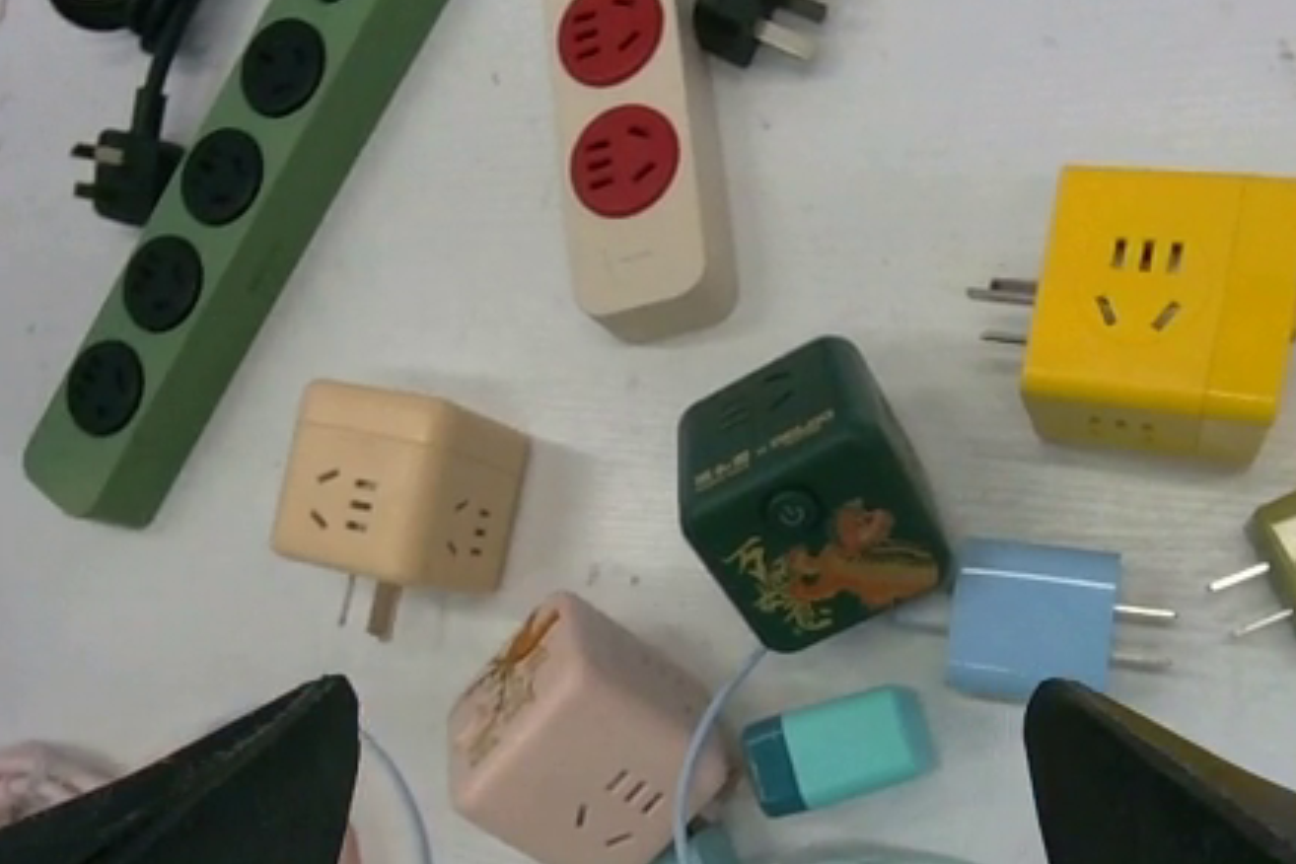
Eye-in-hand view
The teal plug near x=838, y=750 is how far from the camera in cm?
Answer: 30.6
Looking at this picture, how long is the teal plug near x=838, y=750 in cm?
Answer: 4.8
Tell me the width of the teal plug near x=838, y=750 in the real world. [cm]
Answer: 2.6
